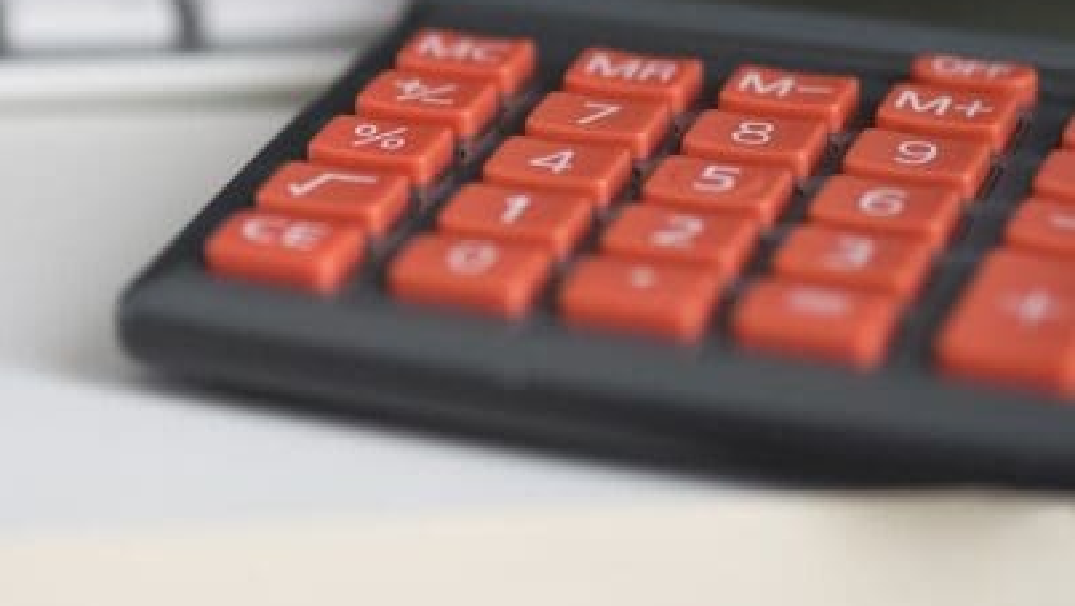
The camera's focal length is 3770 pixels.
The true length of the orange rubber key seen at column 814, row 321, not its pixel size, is 0.5 inches.
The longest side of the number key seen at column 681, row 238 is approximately 0.5 inches.
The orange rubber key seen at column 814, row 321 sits 11.0 inches from the camera.
